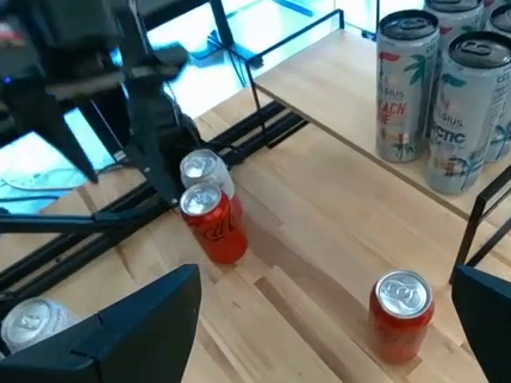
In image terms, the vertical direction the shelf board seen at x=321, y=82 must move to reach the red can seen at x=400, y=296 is down.
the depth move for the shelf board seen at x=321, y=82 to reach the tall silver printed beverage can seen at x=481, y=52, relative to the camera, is closer
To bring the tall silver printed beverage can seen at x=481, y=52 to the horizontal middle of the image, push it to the left.
